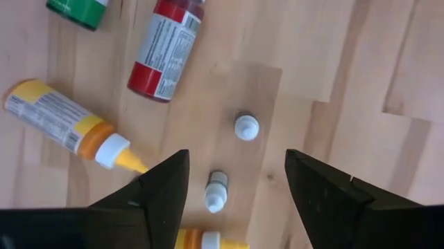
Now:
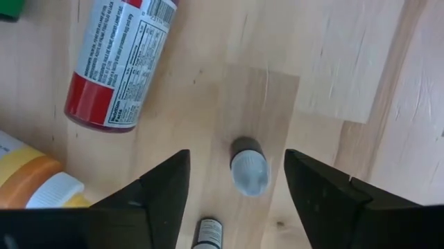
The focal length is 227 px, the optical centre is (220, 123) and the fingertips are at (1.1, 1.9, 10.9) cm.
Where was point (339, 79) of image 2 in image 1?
[309, 71]
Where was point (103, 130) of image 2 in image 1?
[152, 99]
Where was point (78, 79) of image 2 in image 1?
[139, 66]
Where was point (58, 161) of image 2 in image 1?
[112, 125]
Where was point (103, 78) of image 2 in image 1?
[156, 65]
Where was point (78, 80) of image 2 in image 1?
[139, 66]
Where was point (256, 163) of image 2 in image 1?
[252, 127]
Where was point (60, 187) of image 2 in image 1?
[115, 142]
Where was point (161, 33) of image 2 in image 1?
[192, 38]
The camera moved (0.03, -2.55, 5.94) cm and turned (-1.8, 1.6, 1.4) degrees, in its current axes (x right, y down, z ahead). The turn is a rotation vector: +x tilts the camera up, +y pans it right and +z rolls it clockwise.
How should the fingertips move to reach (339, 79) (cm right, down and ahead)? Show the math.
Same point in image 1: (309, 71)
Lens distortion: small
With the camera's turn undone = (309, 71) rotated by (1.8, -1.6, -1.4) degrees = (301, 62)
Parallax in x = 301 - 339 = -38 px
Pixels from centre = 301 - 220 = 81 px
Depth = (focal length * move right - pixels from centre * move ahead) / parallax = (227 * 0.03 - 81 * 5.94) / (-38) = (6.81 - 481.14) / (-38) = -474.33 / (-38) = 12.5 cm
Right of the camera = (x - centre x) * depth / focal length = (339 - 220) * 12.5 / 227 = 6.6 cm
Down from the camera = (y - centre y) * depth / focal length = (79 - 123) * 12.5 / 227 = -2.4 cm
From the fingertips = (right, down, depth) - fingertips = (6.6, -2.4, 12.5) - (1.1, 1.9, 10.9) = (5.5, -4.3, 1.6) cm
Between the fingers? no
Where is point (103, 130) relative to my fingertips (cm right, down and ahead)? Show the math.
Same point in image 1: (152, 99)
Lens distortion: small
With the camera's turn undone = (152, 99) rotated by (1.8, -1.6, -1.4) degrees = (144, 93)
Parallax in x = 144 - 103 = 41 px
Pixels from centre = 144 - 220 = -76 px
Depth = (focal length * move right - pixels from centre * move ahead) / parallax = (227 * 0.03 - (-76) * 5.94) / 41 = (6.81 - (-451.44)) / 41 = 458.25 / 41 = 11.2 cm
Right of the camera = (x - centre x) * depth / focal length = (103 - 220) * 11.2 / 227 = -5.8 cm
Down from the camera = (y - centre y) * depth / focal length = (130 - 123) * 11.2 / 227 = 0.3 cm
From the fingertips = (right, down, depth) - fingertips = (-5.8, 0.3, 11.2) - (1.1, 1.9, 10.9) = (-6.9, -1.6, 0.3) cm
Between the fingers? no
